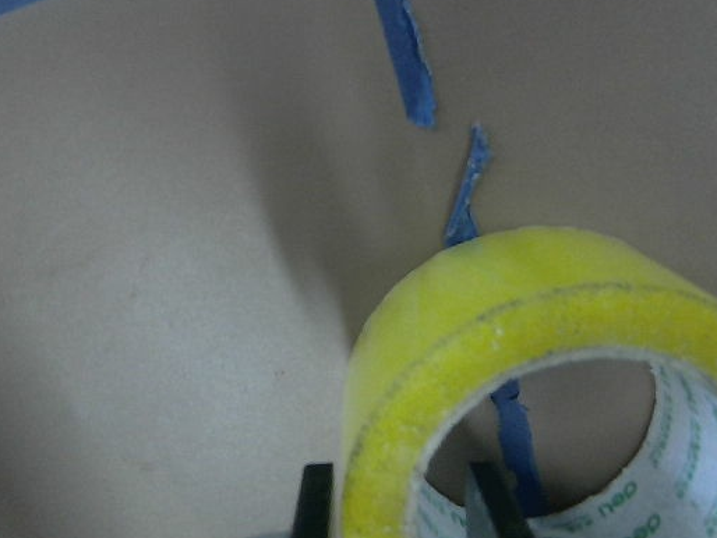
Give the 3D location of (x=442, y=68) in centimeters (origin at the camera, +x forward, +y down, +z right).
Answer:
(16.5, -5.1, 2.1)

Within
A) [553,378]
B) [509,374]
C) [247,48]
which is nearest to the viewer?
[509,374]

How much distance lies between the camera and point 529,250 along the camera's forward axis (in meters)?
0.158

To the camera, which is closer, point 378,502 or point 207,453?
point 378,502

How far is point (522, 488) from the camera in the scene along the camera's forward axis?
20.0 centimetres

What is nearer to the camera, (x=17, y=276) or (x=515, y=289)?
(x=515, y=289)

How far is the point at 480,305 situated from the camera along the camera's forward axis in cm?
13.5

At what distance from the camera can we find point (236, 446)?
0.638 feet

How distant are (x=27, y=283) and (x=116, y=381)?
0.037 metres

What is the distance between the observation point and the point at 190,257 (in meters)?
0.177

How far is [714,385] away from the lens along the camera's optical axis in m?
0.137

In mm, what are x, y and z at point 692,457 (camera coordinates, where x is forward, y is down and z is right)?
(171, 50, 88)

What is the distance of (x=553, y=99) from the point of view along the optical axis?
16.8 cm

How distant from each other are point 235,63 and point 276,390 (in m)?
0.092

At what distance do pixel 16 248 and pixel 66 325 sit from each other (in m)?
0.025

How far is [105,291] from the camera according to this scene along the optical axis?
17.9 centimetres

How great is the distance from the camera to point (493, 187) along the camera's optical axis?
6.86 inches

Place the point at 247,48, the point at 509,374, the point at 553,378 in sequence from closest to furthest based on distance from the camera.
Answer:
the point at 509,374, the point at 247,48, the point at 553,378

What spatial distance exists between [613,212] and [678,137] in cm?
2.5

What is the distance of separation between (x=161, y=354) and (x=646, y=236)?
14.0cm

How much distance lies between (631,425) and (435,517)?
6.6cm

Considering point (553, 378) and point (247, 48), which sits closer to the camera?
point (247, 48)

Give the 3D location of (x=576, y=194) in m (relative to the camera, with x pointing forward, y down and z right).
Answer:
(0.176, -0.020, 0.059)
